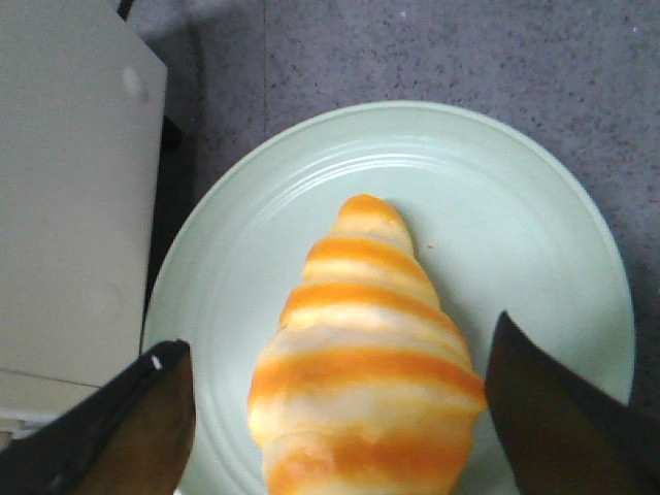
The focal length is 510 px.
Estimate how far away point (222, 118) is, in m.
0.314
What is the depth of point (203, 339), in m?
0.239
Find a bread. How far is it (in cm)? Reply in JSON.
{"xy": [366, 361], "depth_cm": 15.5}
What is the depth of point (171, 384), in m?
0.103
